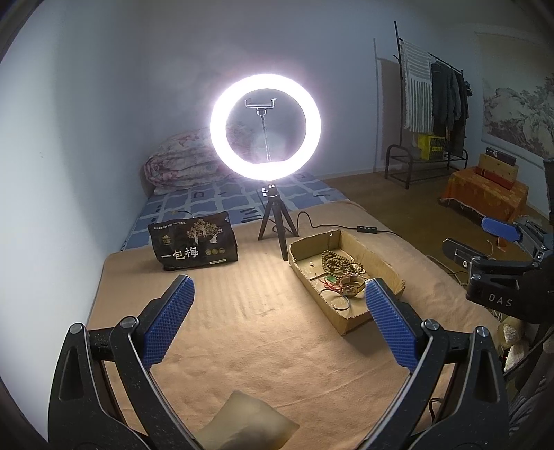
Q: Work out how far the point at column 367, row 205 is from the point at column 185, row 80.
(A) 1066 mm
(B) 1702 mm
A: B
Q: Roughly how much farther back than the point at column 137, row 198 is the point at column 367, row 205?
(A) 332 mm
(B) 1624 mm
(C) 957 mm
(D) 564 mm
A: D
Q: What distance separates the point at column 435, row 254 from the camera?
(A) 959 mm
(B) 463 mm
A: A
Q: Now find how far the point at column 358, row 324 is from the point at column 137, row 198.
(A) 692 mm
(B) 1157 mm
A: B
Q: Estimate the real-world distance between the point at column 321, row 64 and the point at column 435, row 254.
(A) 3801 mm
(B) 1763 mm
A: B
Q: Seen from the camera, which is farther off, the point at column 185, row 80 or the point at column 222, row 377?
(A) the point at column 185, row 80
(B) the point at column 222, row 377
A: A
